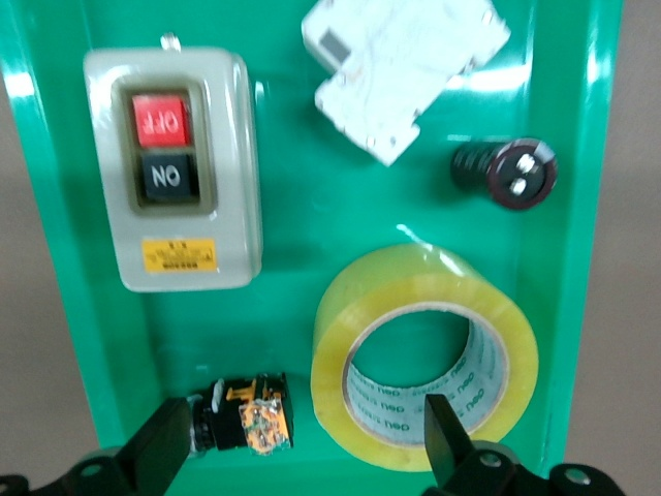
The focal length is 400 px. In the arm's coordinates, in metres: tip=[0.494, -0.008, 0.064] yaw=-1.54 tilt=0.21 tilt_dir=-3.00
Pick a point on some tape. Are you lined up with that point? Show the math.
Tape: pixel (351, 342)
Going straight down, the gripper lands at: (310, 368)
Gap right in the image ≈ 0.019 m
Gap up in the image ≈ 0.013 m
Image right, in the arm's axes = (cos(yaw), sin(yaw)) = (cos(-1.54), sin(-1.54)) = (0.031, -1.000)
Image up, in the arm's axes = (-sin(yaw), cos(yaw)) = (1.000, 0.031)
Move = gap right × image right + gap up × image up = 0.019 × (0.031, -1.000) + 0.013 × (1.000, 0.031) = (0.014, -0.019) m
Target = tip + move = (0.494, -0.008) + (0.014, -0.019) = (0.508, -0.027) m
Length of the move = √(0.014² + (-0.019)²) = 0.024 m
Lined up (within 0.02 m)? 0.024 ≥ 0.02, so no
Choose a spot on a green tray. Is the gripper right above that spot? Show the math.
Green tray: pixel (311, 217)
Going straight down, the gripper lands at: (310, 368)
Gap right in the image ≈ 0.001 m
Gap up in the image ≈ 0.063 m
Image right, in the arm's axes = (cos(yaw), sin(yaw)) = (cos(-1.54), sin(-1.54)) = (0.031, -1.000)
Image up, in the arm's axes = (-sin(yaw), cos(yaw)) = (1.000, 0.031)
Move = gap right × image right + gap up × image up = 0.001 × (0.031, -1.000) + 0.063 × (1.000, 0.031) = (0.063, 0.001) m
Target = tip + move = (0.494, -0.008) + (0.063, 0.001) = (0.557, -0.007) m
Length of the move = √(0.063² + 0.001²) = 0.063 m
Lined up (within 0.02 m)? 0.063 ≥ 0.02, so no
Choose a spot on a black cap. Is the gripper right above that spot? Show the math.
Black cap: pixel (511, 174)
Going straight down, the gripper lands at: (310, 368)
Gap right in the image ≈ 0.086 m
Gap up in the image ≈ 0.089 m
Image right, in the arm's axes = (cos(yaw), sin(yaw)) = (cos(-1.54), sin(-1.54)) = (0.031, -1.000)
Image up, in the arm's axes = (-sin(yaw), cos(yaw)) = (1.000, 0.031)
Move = gap right × image right + gap up × image up = 0.086 × (0.031, -1.000) + 0.089 × (1.000, 0.031) = (0.092, -0.083) m
Target = tip + move = (0.494, -0.008) + (0.092, -0.083) = (0.586, -0.091) m
Length of the move = √(0.092² + (-0.083)²) = 0.124 m
Lined up (within 0.02 m)? 0.124 ≥ 0.02, so no
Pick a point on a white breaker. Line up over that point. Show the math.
White breaker: pixel (398, 67)
Going straight down, the gripper lands at: (310, 368)
Gap right in the image ≈ 0.040 m
Gap up in the image ≈ 0.132 m
Image right, in the arm's axes = (cos(yaw), sin(yaw)) = (cos(-1.54), sin(-1.54)) = (0.031, -1.000)
Image up, in the arm's axes = (-sin(yaw), cos(yaw)) = (1.000, 0.031)
Move = gap right × image right + gap up × image up = 0.040 × (0.031, -1.000) + 0.132 × (1.000, 0.031) = (0.133, -0.036) m
Target = tip + move = (0.494, -0.008) + (0.133, -0.036) = (0.627, -0.044) m
Length of the move = √(0.133² + (-0.036)²) = 0.138 m
Already lined up (within 0.02 m)? 0.138 ≥ 0.02, so no
